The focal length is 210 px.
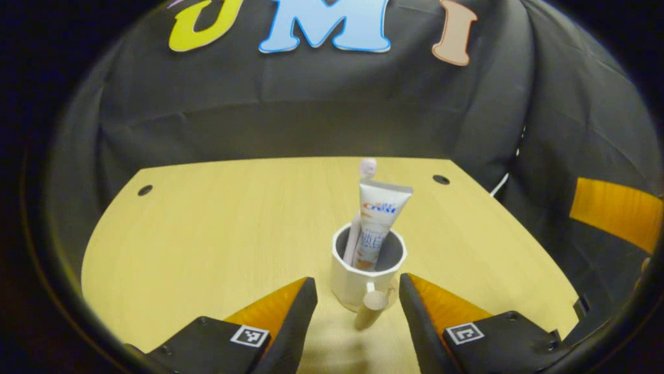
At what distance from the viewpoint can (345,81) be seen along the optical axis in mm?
545

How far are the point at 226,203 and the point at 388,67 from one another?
60.3cm

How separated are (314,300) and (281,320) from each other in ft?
0.175

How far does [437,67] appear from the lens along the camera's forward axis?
0.494 m

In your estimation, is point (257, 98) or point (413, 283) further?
point (257, 98)

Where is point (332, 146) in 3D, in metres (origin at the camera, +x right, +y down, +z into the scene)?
(0.000, -0.149, 0.667)

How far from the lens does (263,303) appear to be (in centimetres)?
10.0

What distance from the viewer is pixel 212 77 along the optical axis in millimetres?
475

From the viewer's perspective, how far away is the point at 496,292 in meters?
0.228

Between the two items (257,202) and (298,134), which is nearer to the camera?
(257,202)

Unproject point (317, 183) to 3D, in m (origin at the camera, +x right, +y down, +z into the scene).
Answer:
(-0.036, -0.009, 0.519)

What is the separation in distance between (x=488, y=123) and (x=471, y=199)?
385mm

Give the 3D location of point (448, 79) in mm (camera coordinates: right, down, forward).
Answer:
(368, -418, 520)

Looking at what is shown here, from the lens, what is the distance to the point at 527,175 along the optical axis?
52.9cm

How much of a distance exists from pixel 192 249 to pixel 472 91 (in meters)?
0.943

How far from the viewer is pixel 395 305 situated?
234mm

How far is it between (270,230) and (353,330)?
246 millimetres

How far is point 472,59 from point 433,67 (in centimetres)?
17.6

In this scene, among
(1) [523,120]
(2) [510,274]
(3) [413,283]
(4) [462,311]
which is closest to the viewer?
(4) [462,311]

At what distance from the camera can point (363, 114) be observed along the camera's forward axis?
608 millimetres

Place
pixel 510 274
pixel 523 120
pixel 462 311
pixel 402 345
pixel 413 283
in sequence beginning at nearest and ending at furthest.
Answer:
pixel 462 311, pixel 413 283, pixel 402 345, pixel 510 274, pixel 523 120

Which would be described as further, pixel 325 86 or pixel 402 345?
pixel 325 86

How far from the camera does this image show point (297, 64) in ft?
1.639
